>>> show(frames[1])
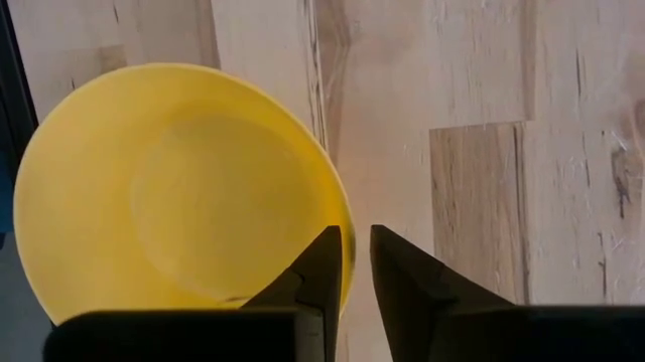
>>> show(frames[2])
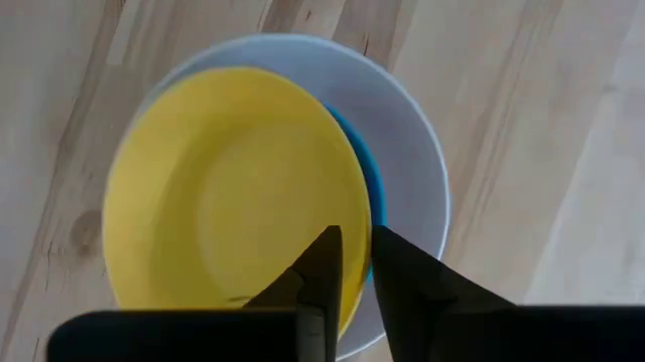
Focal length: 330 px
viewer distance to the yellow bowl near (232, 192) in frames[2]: 15.0 centimetres.
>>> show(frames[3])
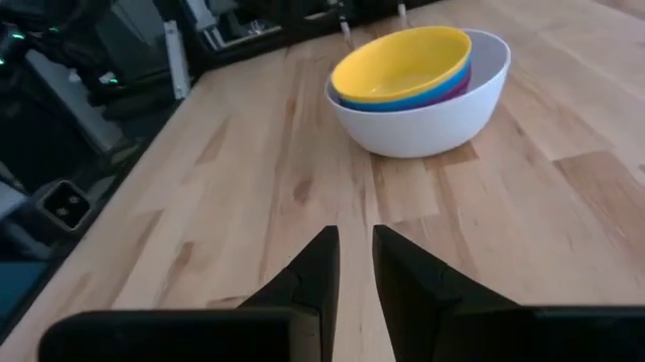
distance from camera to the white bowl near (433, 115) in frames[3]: 24.9 centimetres.
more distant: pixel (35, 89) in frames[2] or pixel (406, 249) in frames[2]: Pixel (35, 89) in frames[2].
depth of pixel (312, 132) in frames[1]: 15.0 centimetres.
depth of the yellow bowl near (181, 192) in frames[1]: 15.4 centimetres.
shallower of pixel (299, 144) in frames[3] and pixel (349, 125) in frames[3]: Pixel (349, 125) in frames[3].
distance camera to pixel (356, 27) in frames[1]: 14.0 centimetres.
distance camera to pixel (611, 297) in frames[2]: 22.1 centimetres.
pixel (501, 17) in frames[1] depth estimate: 13.4 centimetres.
